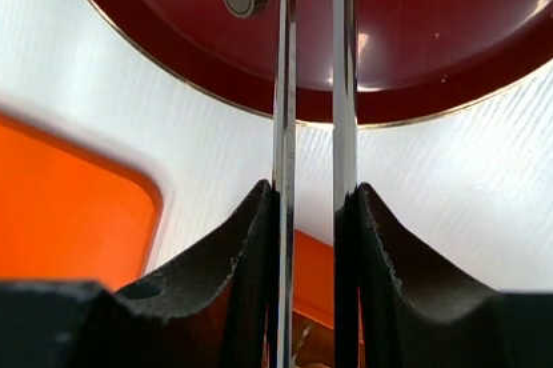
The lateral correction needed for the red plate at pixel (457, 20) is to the right.
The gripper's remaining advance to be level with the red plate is five inches.
